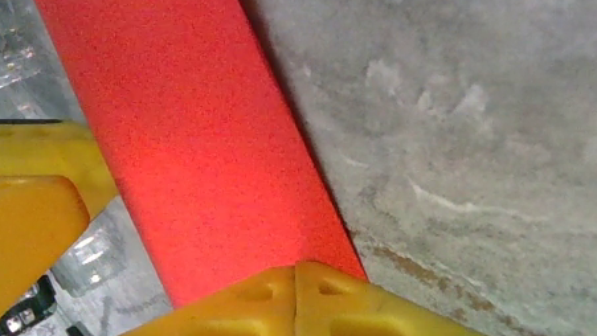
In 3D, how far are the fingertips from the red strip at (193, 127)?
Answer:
Around 0.037 metres to the red strip at (193, 127).
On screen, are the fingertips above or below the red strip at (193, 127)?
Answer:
The fingertips appear below the red strip at (193, 127) in the photo.
